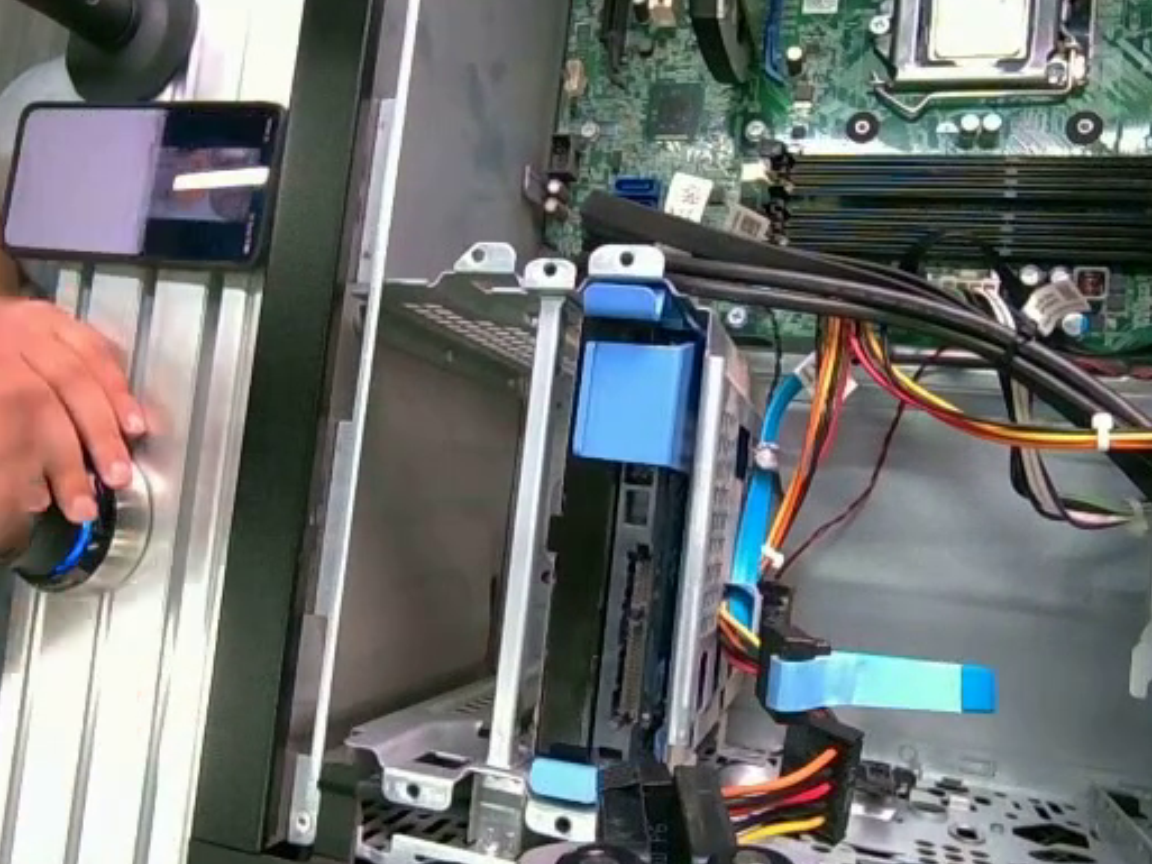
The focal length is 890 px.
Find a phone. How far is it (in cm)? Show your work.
Position in the image: (147, 182)
Endpoints: (141, 260), (146, 103)
Span in pixels = √((146 - 141)² + (260 - 103)²) = 157 px
Actual span ≈ 7.8 cm
Distance from the camera = focal length × actual span / span in pixels = 890 × 7.8 / 157 = 44.2 cm
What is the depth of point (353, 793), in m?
0.193
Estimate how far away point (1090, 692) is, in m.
0.305
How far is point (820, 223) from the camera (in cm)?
32.2
